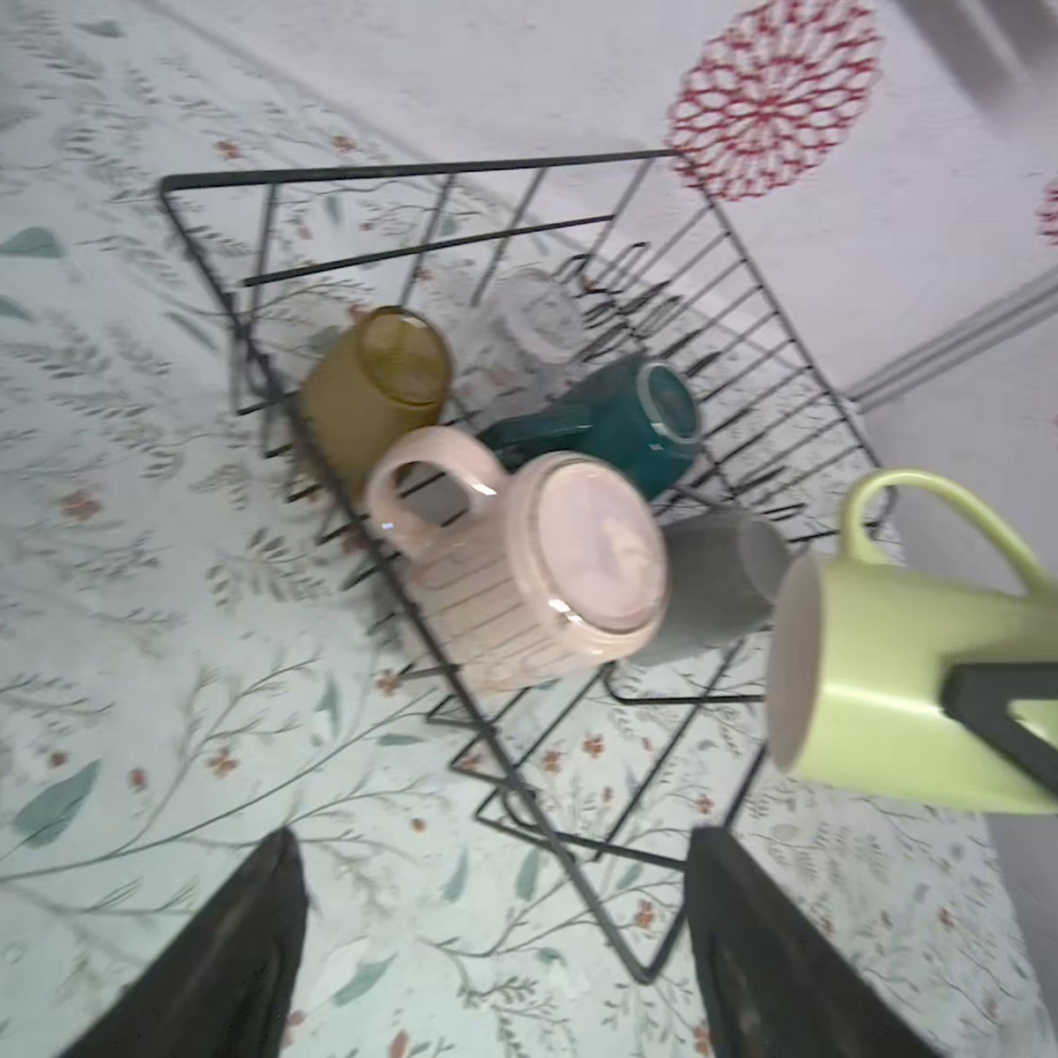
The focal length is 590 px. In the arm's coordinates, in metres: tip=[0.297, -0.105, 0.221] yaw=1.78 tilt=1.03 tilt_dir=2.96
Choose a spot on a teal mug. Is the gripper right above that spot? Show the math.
Teal mug: pixel (626, 416)
Spot straight below the gripper: (248, 842)
Offset right in the picture ≈ 0.122 m
Offset up in the picture ≈ 0.178 m
Picture right, in the arm's axes = (cos(yaw), sin(yaw)) = (cos(1.78), sin(1.78)) = (-0.208, 0.978)
Picture up, in the arm's axes = (-sin(yaw), cos(yaw)) = (-0.978, -0.208)
Move = offset right × picture right + offset up × picture up = 0.122 × (-0.208, 0.978) + 0.178 × (-0.978, -0.208) = (-0.199, 0.082) m
Target = tip + move = (0.297, -0.105) + (-0.199, 0.082) = (0.098, -0.023) m
Length of the move = √((-0.199)² + 0.082²) = 0.215 m
Lined up (within 0.02 m)? 0.215 ≥ 0.02, so no
